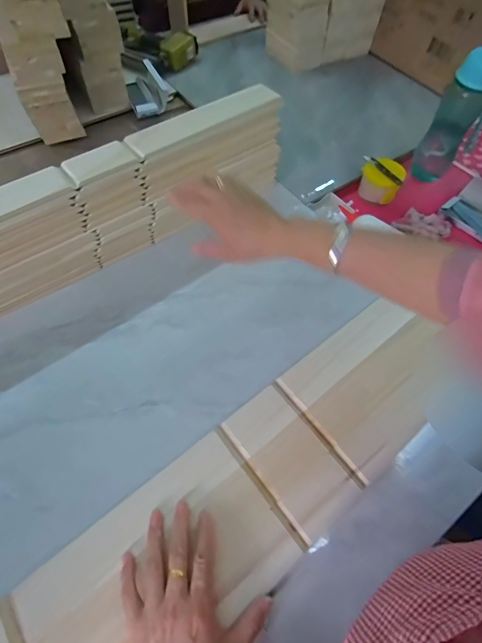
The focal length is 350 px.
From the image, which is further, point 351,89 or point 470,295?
point 351,89

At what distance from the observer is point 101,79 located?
2.482ft

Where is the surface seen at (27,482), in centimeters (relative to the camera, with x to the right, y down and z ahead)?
(-26.2, 19.7, 44.1)

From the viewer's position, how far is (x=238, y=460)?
45.8 cm

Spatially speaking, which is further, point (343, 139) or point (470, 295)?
point (343, 139)

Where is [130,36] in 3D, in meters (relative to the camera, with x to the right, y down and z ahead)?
(-0.301, -0.774, 0.922)

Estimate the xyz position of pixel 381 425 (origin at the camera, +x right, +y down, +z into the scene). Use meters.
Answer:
(0.203, 0.150, 0.527)

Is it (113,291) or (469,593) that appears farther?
(113,291)

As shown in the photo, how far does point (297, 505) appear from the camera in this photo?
44.0 cm

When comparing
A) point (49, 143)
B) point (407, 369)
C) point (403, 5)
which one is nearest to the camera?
point (407, 369)

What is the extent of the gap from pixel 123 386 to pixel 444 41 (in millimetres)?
1093

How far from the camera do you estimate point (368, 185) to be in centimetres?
71.4

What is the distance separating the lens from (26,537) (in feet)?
1.362

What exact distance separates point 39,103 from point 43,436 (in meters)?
0.653

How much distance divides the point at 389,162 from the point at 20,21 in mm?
713

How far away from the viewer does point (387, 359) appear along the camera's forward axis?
519mm

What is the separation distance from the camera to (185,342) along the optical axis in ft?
1.767

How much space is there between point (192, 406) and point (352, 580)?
0.269m

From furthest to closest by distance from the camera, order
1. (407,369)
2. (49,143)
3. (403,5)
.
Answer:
1. (403,5)
2. (49,143)
3. (407,369)

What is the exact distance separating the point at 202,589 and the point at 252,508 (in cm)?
9.5

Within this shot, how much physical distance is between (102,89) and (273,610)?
0.976 meters

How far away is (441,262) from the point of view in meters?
0.330

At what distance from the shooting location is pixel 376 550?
1.385 ft
